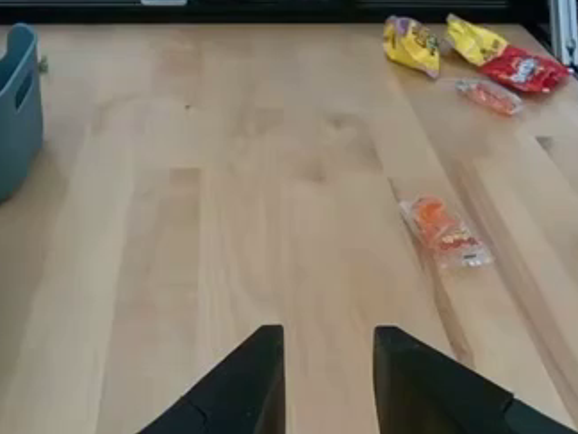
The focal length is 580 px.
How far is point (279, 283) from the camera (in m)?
0.35
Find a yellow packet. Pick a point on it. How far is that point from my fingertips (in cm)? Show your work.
Where the fingertips would meet: pixel (342, 348), depth ≈ 11.0 cm
Yellow packet: pixel (409, 41), depth ≈ 57.9 cm
Ahead = object depth - fingertip depth = 57.9 - 11.0 = 46.9 cm
Right of the fingertips ≈ 11.1 cm
Down from the fingertips ≈ -22.5 cm
Straight-line distance = sqrt(ahead^2 + right^2 + down^2) = sqrt(46.9^2 + 11.1^2 + (-22.5)^2) = 53.2 cm
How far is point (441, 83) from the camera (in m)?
0.56
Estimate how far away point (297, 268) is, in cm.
36.1
